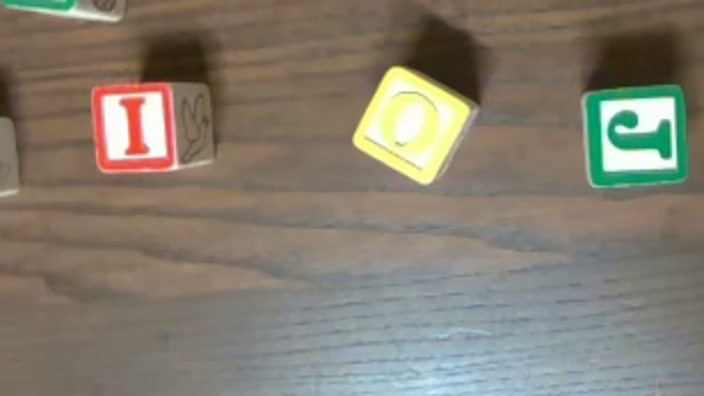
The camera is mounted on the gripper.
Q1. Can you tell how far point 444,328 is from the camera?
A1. roughly 27.4 cm

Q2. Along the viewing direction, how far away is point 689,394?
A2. roughly 25.3 cm

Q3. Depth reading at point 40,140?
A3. roughly 30.9 cm

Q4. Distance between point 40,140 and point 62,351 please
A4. roughly 8.5 cm

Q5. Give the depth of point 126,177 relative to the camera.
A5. roughly 30.1 cm

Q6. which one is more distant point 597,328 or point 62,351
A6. point 62,351

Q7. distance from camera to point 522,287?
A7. roughly 26.4 cm

